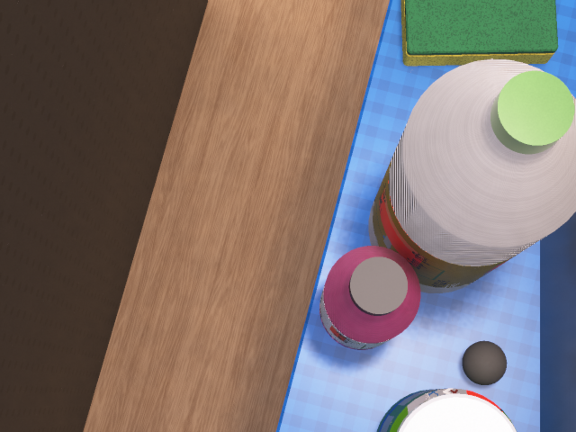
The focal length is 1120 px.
Edge to edge, the ball spans 2.7 centimetres.
Of the ball and the bottle at (478, 173), the one in front from the camera's view is the bottle.
The Euclidean distance from the bottle at (478, 173) to the ball at (484, 363) measures 25.6 centimetres.
